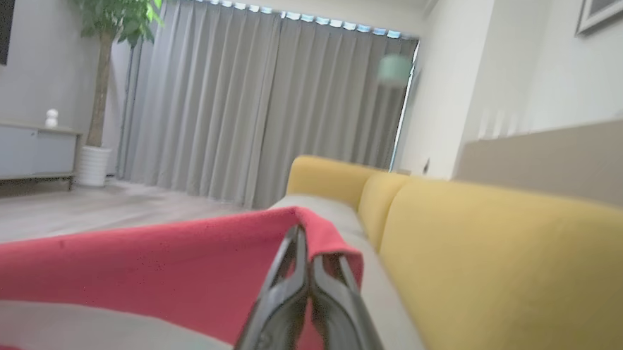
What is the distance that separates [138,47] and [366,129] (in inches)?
101.45

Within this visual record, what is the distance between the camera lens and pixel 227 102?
3741mm

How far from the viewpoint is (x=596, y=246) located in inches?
18.91

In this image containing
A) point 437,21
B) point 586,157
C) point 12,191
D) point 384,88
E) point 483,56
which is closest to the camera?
point 586,157

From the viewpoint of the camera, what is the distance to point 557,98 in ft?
4.875

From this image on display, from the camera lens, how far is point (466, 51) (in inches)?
79.37

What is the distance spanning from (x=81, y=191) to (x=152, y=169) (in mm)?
988

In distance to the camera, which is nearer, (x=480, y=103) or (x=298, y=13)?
(x=480, y=103)

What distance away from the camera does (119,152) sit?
3781 mm

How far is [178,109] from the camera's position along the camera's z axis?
3771 mm

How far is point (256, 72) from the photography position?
3722 millimetres

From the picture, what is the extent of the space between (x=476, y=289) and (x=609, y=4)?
127.3cm

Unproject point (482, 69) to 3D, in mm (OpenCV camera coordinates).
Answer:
(828, -512, 1740)

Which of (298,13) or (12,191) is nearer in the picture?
(12,191)

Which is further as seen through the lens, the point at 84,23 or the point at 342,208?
the point at 84,23

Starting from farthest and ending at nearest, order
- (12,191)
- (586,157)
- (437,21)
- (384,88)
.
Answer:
(384,88) → (437,21) → (12,191) → (586,157)

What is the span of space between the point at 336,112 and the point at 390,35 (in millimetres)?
942

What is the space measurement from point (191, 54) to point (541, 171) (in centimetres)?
358.0

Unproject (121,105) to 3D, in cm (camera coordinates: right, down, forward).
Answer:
(-202.4, -73.1, 371.7)

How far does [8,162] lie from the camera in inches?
84.46

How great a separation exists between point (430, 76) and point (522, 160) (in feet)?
5.740

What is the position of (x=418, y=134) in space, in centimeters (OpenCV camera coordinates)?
(83.0, -31.3, 274.6)

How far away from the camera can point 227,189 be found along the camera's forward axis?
3723 mm
